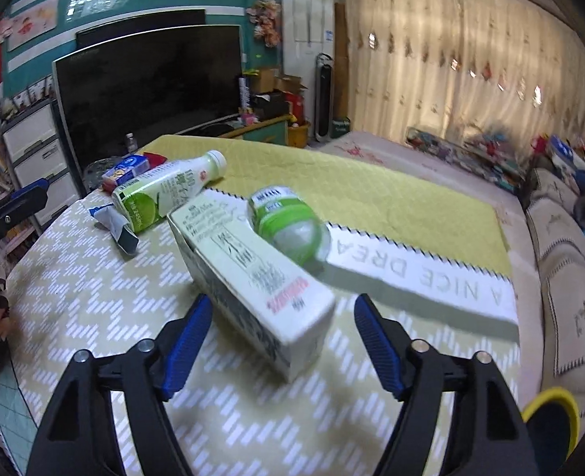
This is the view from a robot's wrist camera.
how far away is the spot at pixel 447,239 from the camera in this shot
Roughly is fine.
The spot at pixel 447,239 sits about 0.22 m away.
Any idea how far the spot at pixel 170,336 is from the desk at 90,293? Roughly is fine.
Around 0.19 m.
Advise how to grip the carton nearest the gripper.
Gently, by its opposite sides
Is it the desk at 90,293 or the paper carton at 252,284 that's closer to the camera?
The paper carton is closer.
how far away is the spot at pixel 314,248 from the camera in this shot
Roughly is fine.
Depth: 0.19 m.
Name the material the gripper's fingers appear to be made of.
Blue and black plastic
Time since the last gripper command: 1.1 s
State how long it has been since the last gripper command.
1.1 s
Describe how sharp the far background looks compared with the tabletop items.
Softer and less detailed
